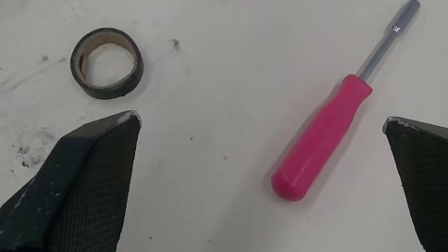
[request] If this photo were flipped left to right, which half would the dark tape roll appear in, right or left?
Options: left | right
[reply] right
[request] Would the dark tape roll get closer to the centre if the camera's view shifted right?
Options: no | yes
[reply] no
